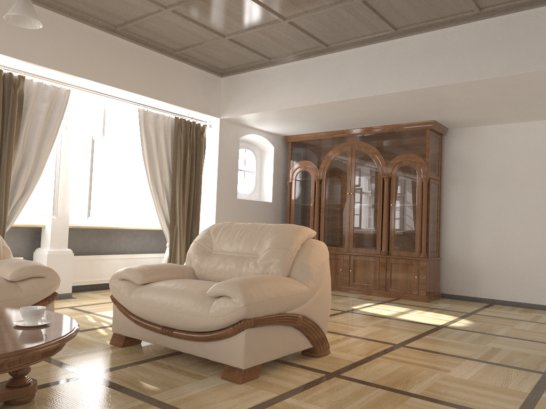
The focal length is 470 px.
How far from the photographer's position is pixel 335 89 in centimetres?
528

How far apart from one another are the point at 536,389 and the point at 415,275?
10.9 ft

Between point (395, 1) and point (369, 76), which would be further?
point (369, 76)

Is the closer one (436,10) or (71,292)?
(436,10)

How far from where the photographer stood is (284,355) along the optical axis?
2.91m

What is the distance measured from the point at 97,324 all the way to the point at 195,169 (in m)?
2.69

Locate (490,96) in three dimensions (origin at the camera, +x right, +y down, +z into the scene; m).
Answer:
(2.23, -1.11, 4.86)

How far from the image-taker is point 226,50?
551cm

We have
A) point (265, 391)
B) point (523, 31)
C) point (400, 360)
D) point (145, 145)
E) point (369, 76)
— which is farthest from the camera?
point (145, 145)

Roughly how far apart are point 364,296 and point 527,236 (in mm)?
2129

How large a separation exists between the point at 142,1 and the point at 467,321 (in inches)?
173

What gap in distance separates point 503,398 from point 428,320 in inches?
86.8

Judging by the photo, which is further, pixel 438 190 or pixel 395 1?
pixel 438 190

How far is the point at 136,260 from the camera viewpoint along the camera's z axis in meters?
6.24

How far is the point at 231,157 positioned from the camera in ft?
21.5

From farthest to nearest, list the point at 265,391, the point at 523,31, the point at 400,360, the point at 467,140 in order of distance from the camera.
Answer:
the point at 467,140 > the point at 523,31 > the point at 400,360 > the point at 265,391

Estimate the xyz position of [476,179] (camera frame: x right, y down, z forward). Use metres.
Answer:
(2.67, -0.33, 6.21)

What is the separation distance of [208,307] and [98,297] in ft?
10.1

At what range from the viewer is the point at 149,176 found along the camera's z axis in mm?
5653

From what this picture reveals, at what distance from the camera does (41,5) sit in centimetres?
440

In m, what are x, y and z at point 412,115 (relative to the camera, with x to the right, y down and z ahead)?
(1.72, -1.09, 5.81)

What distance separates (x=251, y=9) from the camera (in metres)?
4.43

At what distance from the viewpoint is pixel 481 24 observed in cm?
437
